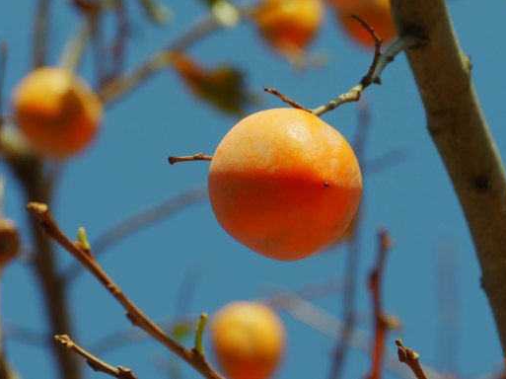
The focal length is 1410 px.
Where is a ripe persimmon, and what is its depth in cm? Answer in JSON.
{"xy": [284, 184], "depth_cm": 61.8}
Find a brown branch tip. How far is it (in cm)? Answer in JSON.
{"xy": [285, 99], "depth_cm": 63.0}
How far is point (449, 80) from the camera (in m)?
0.69
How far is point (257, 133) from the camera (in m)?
0.63
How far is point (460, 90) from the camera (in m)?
0.69
